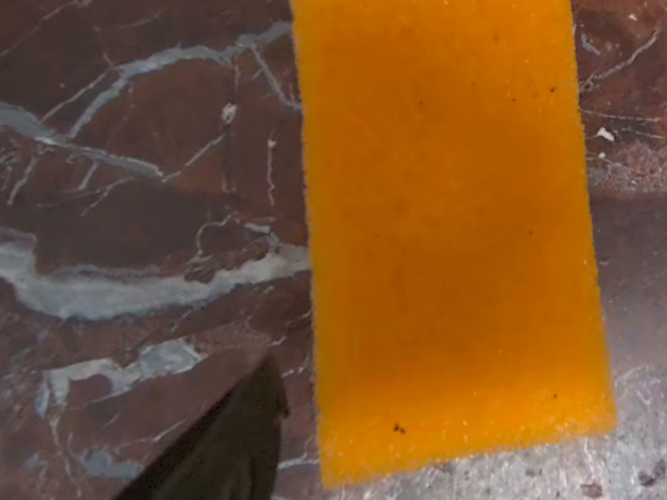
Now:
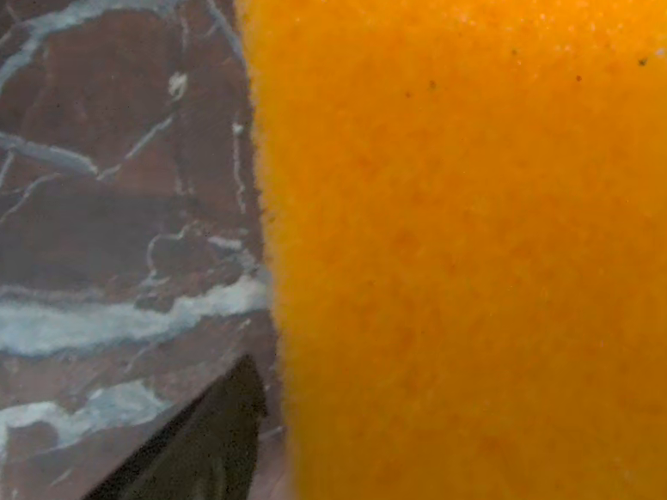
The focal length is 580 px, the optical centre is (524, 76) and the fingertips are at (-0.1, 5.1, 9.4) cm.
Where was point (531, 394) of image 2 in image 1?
[482, 311]
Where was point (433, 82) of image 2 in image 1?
[422, 102]
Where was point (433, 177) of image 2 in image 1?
[420, 164]
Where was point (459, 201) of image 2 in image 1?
[437, 179]
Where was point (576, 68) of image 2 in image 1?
[512, 93]
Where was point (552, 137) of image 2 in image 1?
[496, 136]
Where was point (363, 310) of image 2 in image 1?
[371, 253]
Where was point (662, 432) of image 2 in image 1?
[569, 334]
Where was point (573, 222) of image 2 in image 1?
[511, 191]
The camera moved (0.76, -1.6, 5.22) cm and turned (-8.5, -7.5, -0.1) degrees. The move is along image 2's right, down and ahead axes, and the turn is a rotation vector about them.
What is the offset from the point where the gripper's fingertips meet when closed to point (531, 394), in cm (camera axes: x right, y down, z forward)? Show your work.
Match in image 1: (482, 311)
Lens distortion: small
With the camera's turn undone = (482, 311) rotated by (8.5, 7.5, 0.1) degrees = (558, 216)
Shift in y = 216 − 394 = -178 px
Pixels from centre = 216 − 76 = 140 px
Depth = (focal length × move down − pixels from centre × move ahead) / shift = (580 × (-1.6) − 140 × 5.22) / (-178) = (-928 − 730.8) / (-178) = -1658.8 / (-178) = 9.3 cm
Right of the camera ≈ 0.1 cm
Down from the camera ≈ 4.8 cm
Offset = (right, down, depth) − fingertips = (0.1, 4.8, 9.3) − (-0.1, 5.1, 9.4) = (0.2, -0.3, -0.1) cm
Between the fingers? yes
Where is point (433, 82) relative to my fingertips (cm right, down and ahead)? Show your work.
Match in image 1: (422, 102)
Lens distortion: small
With the camera's turn undone = (422, 102) rotated by (8.5, 7.5, 0.1) degrees = (499, 16)
Shift in x = 499 − 433 = 66 px
Pixels from centre = 499 − 524 = -25 px
Depth = (focal length × move right − pixels from centre × move ahead) / shift = (580 × 0.76 − (-25) × 5.22) / 66 = (440.8 − (-130.5)) / 66 = 571.3 / 66 = 8.7 cm
Right of the camera = (x − centre x) × depth / focal length = (433 − 524) × 8.7 / 580 = -1.4 cm
Down from the camera = (y − centre y) × depth / focal length = (82 − 76) × 8.7 / 580 = 0.1 cm
Offset = (right, down, depth) − fingertips = (-1.4, 0.1, 8.7) − (-0.1, 5.1, 9.4) = (-1.3, -5.0, -0.7) cm
Between the fingers? no
